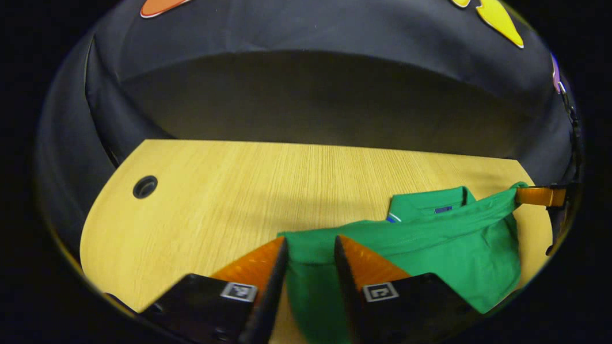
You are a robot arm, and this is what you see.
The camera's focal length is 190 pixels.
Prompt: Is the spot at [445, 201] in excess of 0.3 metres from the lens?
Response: nope

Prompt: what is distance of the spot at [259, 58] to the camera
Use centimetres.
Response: 17.2 centimetres

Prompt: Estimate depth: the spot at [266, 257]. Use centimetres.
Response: 10.8 centimetres

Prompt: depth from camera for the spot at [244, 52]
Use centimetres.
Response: 16.3 centimetres

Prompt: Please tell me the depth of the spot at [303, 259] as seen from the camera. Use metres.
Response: 0.146 metres

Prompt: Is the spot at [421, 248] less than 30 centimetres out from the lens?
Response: yep

